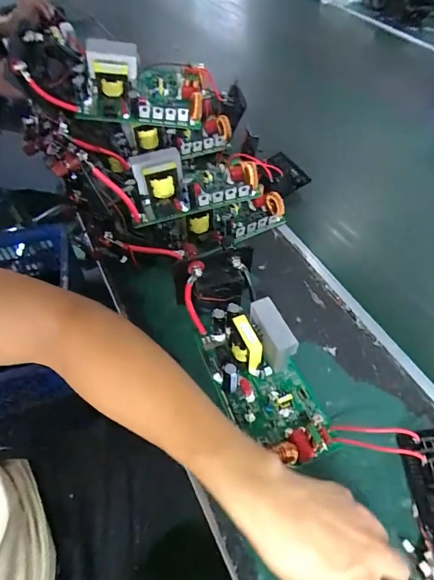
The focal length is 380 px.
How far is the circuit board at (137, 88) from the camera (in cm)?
59.7
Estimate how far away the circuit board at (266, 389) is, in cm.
41.0
